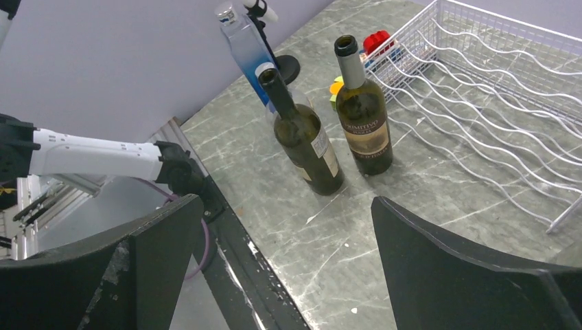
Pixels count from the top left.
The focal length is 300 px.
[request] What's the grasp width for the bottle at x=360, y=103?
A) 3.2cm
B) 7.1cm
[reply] B
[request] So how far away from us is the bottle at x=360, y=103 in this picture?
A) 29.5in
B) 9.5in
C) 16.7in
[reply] C
